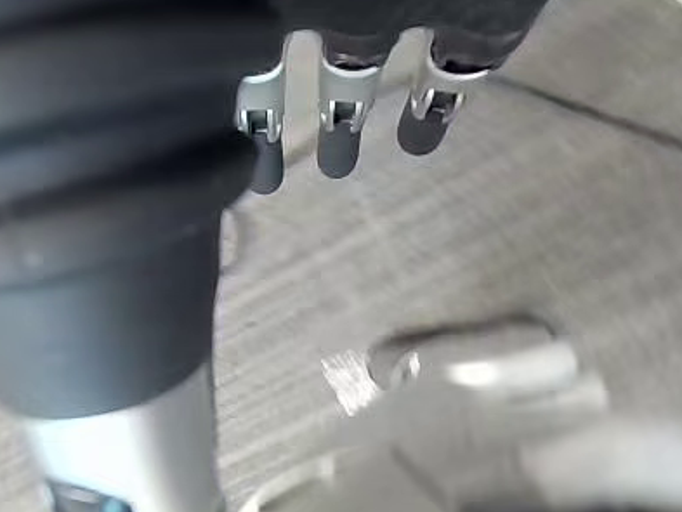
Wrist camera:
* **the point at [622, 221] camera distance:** 23.7 inches
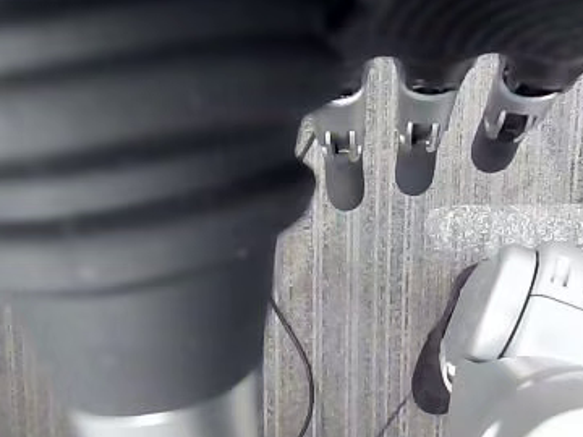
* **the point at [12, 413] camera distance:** 28.9 inches
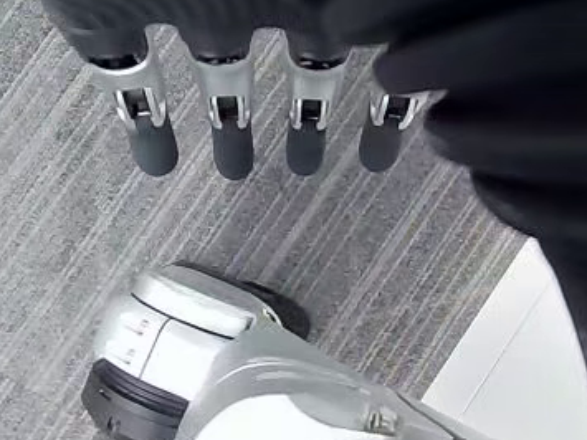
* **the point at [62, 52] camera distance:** 21.5 inches
